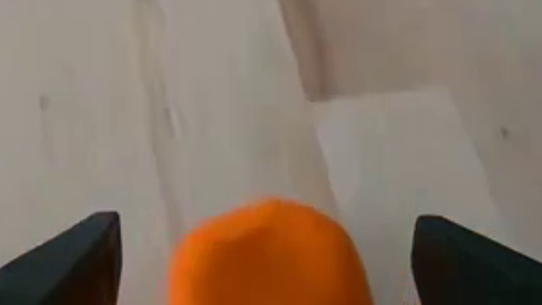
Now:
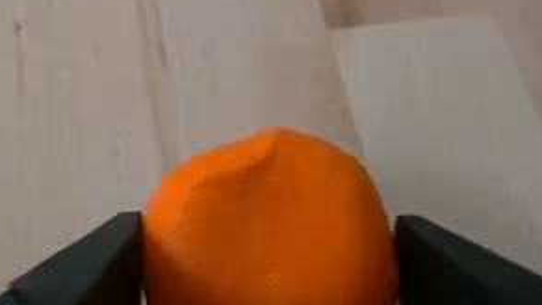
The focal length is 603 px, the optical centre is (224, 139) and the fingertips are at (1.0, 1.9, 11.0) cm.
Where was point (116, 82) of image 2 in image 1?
[128, 150]
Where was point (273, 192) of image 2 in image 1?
[270, 253]
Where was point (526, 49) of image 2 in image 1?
[474, 118]
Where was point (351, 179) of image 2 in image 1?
[334, 240]
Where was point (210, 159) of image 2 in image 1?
[215, 225]
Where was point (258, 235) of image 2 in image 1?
[258, 290]
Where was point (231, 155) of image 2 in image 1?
[233, 222]
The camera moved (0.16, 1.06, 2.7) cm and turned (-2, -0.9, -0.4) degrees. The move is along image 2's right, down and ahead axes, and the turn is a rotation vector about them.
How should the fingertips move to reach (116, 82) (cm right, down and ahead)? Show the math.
Match in image 1: (128, 150)
Lens distortion: small
With the camera's turn undone = (128, 150) rotated by (2, 0.9, 0.4) degrees = (138, 128)
Shift in y = 128 − 82 = 46 px
Pixels from centre = 128 − 139 = -11 px
Depth = (focal length × move down − pixels from centre × move ahead) ÷ shift = (603 × 1.06 − (-11) × 2.7) ÷ 46 = (639.18 − (-29.7)) ÷ 46 = 668.88 ÷ 46 = 14.5 cm
Right of the camera = (x − centre x) × depth ÷ focal length = (116 − 224) × 14.5 ÷ 603 = -2.6 cm
Down from the camera = (y − centre y) × depth ÷ focal length = (82 − 139) × 14.5 ÷ 603 = -1.4 cm
Offset = (right, down, depth) − fingertips = (-2.6, -1.4, 14.5) − (1.0, 1.9, 11.0) = (-3.6, -3.3, 3.5) cm
Is that point where the fingertips would close? no
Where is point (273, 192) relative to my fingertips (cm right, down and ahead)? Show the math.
Match in image 1: (270, 253)
Lens distortion: small
With the camera's turn undone = (270, 253) rotated by (2, 0.9, 0.4) degrees = (279, 232)
Shift in y = 232 − 192 = 40 px
Pixels from centre = 232 − 139 = 93 px
Depth = (focal length × move down − pixels from centre × move ahead) ÷ shift = (603 × 1.06 − 93 × 2.7) ÷ 40 = (639.18 − 251.1) ÷ 40 = 388.08 ÷ 40 = 9.7 cm
Right of the camera = (x − centre x) × depth ÷ focal length = (273 − 224) × 9.7 ÷ 603 = 0.8 cm
Down from the camera = (y − centre y) × depth ÷ focal length = (192 − 139) × 9.7 ÷ 603 = 0.9 cm
Offset = (right, down, depth) − fingertips = (0.8, 0.9, 9.7) − (1.0, 1.9, 11.0) = (-0.2, -1.0, -1.3) cm
Is that point where the fingertips would close? maybe
